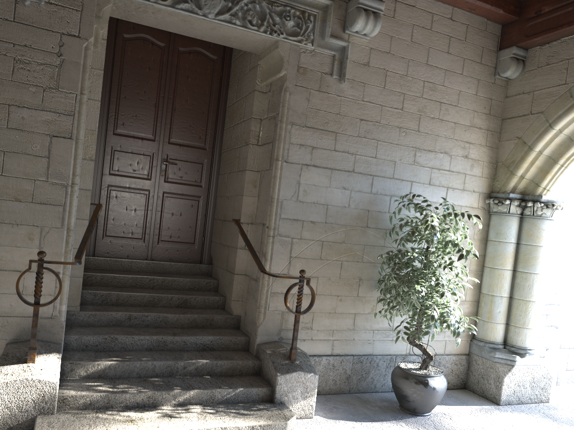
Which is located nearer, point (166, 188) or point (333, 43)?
point (333, 43)

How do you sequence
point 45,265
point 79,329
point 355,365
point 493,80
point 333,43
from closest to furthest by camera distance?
point 45,265 < point 79,329 < point 333,43 < point 355,365 < point 493,80

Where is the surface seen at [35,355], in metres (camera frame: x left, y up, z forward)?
(1.37, -0.64, 2.71)

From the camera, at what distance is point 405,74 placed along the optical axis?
388cm

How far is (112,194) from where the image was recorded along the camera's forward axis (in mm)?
4223

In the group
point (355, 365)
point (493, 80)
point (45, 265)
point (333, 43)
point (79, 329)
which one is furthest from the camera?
point (493, 80)

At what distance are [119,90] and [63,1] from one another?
129 centimetres

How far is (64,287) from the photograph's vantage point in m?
3.04

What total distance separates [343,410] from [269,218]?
4.81 feet

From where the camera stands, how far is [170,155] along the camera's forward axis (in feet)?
14.4

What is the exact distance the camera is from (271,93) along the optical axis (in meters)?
3.73

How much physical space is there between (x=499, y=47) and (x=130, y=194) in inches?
134

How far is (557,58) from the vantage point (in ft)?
12.7

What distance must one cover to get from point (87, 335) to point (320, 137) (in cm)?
210

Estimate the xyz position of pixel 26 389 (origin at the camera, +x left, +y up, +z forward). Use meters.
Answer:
(1.37, -0.80, 2.62)

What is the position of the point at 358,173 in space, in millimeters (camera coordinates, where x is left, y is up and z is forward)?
(-545, 491, 3787)

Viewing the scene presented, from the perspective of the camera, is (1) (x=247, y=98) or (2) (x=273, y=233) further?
(1) (x=247, y=98)

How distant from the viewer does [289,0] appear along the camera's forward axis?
11.3 ft

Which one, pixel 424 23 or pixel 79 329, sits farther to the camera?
pixel 424 23

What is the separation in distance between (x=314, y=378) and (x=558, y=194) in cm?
304

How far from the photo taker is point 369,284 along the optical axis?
391cm

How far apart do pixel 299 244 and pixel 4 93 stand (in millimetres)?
2074

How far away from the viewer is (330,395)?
3.81 metres
